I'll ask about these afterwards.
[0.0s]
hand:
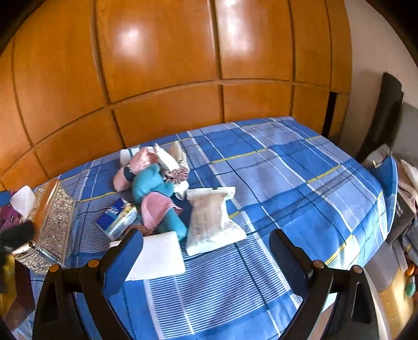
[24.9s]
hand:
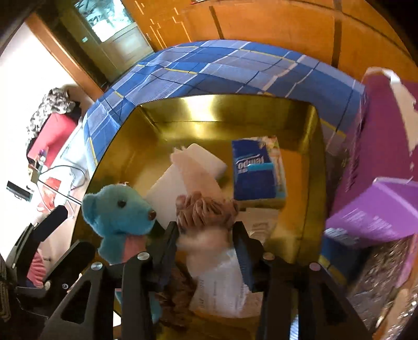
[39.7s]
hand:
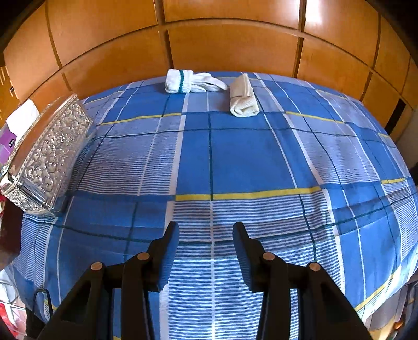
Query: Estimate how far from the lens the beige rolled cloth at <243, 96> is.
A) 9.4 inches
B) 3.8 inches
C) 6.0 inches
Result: A)
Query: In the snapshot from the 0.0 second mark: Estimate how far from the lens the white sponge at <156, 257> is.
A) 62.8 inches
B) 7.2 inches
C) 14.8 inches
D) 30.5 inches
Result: B)
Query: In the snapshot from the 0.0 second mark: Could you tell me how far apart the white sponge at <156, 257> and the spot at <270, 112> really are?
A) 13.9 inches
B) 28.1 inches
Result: B)
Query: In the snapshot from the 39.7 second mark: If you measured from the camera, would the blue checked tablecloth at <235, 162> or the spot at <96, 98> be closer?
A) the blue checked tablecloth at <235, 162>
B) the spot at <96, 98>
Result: A)
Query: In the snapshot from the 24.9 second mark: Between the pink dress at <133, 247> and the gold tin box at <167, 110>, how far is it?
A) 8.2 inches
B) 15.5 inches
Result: A)
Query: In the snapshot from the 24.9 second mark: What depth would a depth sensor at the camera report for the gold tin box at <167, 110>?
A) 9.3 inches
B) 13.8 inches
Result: A)
